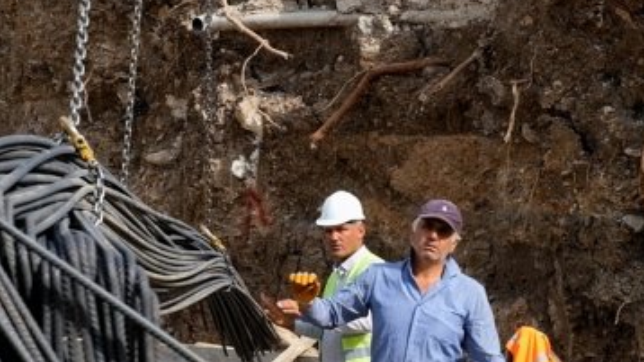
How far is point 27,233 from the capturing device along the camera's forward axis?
708 cm

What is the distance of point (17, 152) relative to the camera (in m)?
7.72

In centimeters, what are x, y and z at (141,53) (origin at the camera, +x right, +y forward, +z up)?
(-168, 1958, 119)

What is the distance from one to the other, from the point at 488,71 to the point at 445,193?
3.69 feet

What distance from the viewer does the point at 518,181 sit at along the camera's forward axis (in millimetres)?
16896

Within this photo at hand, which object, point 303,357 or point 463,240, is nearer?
point 303,357

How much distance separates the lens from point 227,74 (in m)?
18.7

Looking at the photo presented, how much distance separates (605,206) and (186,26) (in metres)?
4.73

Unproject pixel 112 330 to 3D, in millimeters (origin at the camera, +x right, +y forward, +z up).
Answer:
(-703, 7035, -501)

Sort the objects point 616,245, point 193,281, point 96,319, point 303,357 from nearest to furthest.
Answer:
1. point 96,319
2. point 193,281
3. point 303,357
4. point 616,245

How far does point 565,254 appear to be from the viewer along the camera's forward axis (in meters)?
16.5

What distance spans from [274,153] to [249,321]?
8.62 m

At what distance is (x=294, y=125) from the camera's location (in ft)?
59.7

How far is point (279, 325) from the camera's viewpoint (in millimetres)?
13793

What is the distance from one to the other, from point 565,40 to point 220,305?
7597 mm

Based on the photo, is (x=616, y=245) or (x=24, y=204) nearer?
(x=24, y=204)

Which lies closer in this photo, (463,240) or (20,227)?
(20,227)

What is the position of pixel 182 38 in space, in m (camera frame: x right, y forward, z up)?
(-1.27, 19.21, 1.30)

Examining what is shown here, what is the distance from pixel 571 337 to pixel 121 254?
954cm

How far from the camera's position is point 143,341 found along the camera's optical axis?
279 inches

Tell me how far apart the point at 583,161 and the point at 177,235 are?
833 cm

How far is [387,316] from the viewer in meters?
9.12

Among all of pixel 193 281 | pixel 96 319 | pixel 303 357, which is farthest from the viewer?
pixel 303 357
